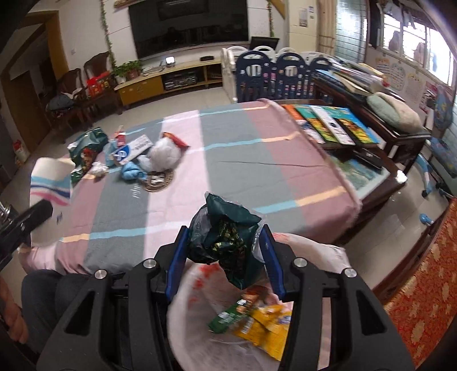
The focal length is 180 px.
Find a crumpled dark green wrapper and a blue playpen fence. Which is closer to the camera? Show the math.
Crumpled dark green wrapper: pixel (228, 245), depth ≈ 10.2 cm
Blue playpen fence: pixel (274, 74), depth ≈ 138.8 cm
Compare the depths: 10.2 < 138.8
Answer: crumpled dark green wrapper
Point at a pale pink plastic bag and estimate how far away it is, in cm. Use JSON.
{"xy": [200, 285], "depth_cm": 23.3}
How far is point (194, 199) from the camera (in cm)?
34.0
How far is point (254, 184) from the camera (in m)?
0.355
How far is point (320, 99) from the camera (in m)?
0.744
